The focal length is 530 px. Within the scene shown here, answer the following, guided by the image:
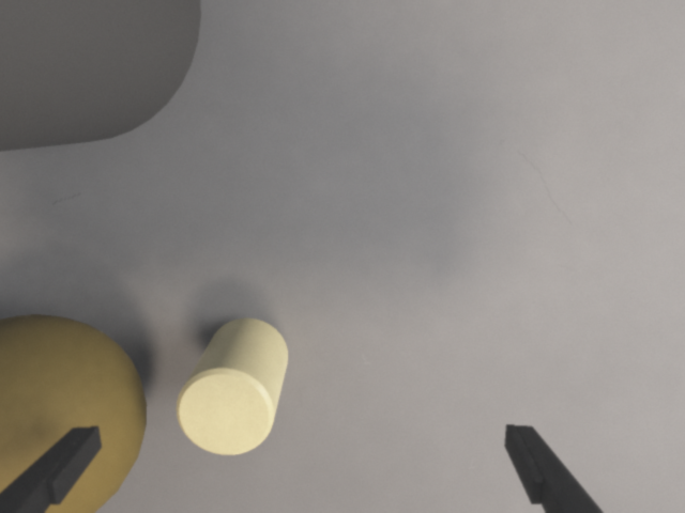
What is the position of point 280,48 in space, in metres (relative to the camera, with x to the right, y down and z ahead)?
(-0.019, -0.064, 0.164)

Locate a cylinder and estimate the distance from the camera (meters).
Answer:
[234, 388], 0.149 meters

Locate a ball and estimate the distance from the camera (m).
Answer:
[14, 414], 0.132 m

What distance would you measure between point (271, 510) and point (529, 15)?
199 millimetres

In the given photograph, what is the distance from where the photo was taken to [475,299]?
184mm

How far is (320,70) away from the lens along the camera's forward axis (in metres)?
0.165

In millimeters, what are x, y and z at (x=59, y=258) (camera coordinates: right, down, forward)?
(-98, 1, 182)

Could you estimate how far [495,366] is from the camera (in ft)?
0.627

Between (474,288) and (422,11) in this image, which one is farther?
(474,288)

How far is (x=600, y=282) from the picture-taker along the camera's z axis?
182 millimetres

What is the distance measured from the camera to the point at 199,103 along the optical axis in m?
0.168

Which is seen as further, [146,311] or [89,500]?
[146,311]

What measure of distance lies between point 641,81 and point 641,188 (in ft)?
0.111

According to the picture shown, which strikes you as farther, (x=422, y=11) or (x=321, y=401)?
(x=321, y=401)

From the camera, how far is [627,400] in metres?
0.194

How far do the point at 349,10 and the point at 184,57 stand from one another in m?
0.052

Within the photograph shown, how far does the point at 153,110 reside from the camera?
0.163m

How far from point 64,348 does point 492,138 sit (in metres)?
0.143

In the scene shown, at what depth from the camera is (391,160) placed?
172mm
